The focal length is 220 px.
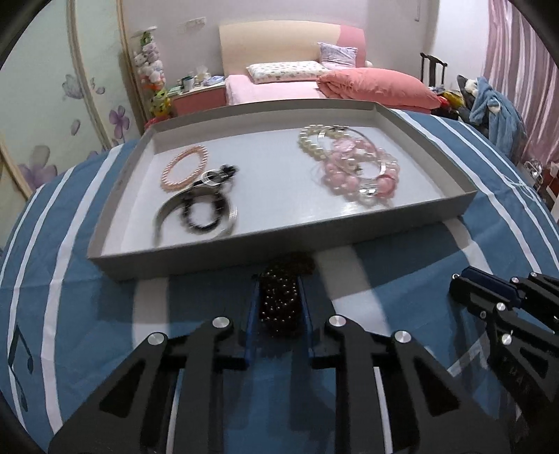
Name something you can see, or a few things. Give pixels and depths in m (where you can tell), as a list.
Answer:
- striped table (401, 276): 0.128 m
- silver bangle (196, 217)
- pink bead ring (185, 168)
- gray tray (245, 251): 0.121 m
- dark bead bracelet (281, 300)

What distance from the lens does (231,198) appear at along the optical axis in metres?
0.18

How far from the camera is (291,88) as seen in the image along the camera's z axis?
1283 millimetres

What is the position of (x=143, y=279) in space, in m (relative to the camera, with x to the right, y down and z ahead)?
(-0.097, 0.038, 0.128)

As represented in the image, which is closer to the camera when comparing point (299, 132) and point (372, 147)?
point (372, 147)

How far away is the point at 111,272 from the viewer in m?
0.12

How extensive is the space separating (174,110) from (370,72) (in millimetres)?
1584

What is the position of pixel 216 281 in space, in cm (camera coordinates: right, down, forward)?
(-4.0, 3.5, 13.0)

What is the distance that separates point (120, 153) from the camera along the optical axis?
0.26 metres

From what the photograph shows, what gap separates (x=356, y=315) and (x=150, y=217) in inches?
7.01

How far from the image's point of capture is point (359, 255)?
140 millimetres

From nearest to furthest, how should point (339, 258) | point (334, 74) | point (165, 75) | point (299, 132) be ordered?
point (339, 258) < point (299, 132) < point (334, 74) < point (165, 75)

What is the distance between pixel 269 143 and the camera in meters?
0.23

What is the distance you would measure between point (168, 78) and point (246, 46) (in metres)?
0.78

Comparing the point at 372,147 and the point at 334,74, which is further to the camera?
the point at 334,74

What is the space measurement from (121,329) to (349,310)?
0.15m

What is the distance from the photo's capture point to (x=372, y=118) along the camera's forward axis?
26.8 cm

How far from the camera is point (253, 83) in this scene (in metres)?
1.41
